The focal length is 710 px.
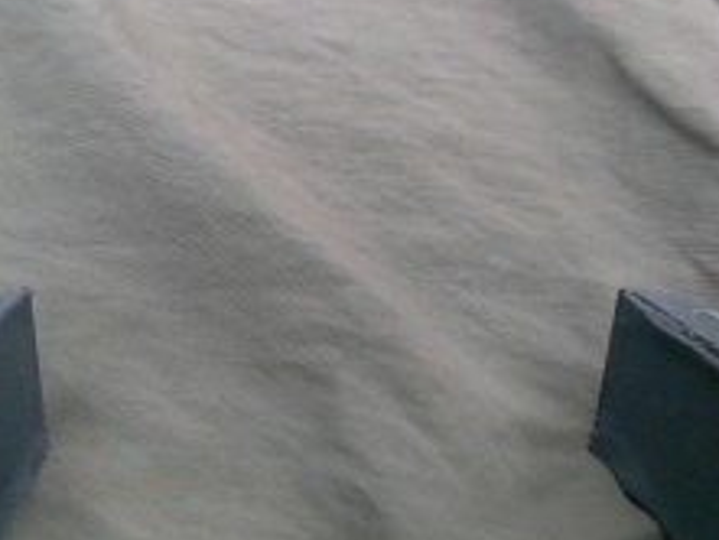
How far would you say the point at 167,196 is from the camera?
11.9 cm

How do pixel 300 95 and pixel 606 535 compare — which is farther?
pixel 300 95

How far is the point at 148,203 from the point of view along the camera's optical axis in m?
0.118

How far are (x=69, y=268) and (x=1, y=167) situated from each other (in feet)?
0.079

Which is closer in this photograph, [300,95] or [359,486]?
[359,486]

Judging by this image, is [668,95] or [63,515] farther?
[668,95]

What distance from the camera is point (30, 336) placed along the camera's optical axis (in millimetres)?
81

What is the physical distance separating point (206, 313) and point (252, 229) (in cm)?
1.7

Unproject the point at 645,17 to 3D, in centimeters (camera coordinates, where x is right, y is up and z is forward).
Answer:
(5.7, 5.1, 15.3)

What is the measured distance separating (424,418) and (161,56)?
0.279 ft

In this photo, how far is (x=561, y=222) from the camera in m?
0.125

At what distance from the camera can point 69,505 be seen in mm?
92

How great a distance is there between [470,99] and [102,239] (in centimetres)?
7.3

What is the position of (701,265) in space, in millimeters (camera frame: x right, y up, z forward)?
(55, 1, 124)

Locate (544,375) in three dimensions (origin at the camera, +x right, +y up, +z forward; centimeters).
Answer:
(2.7, -1.6, 11.1)

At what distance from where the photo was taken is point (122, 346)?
10.5 centimetres

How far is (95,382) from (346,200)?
0.169 ft

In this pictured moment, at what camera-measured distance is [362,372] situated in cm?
10.7

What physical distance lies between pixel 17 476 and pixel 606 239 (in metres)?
0.098

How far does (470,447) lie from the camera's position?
10.3cm

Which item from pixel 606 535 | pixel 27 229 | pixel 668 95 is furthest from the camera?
pixel 668 95

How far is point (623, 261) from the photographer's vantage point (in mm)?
122

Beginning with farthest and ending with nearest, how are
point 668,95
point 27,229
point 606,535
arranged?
point 668,95 > point 27,229 > point 606,535
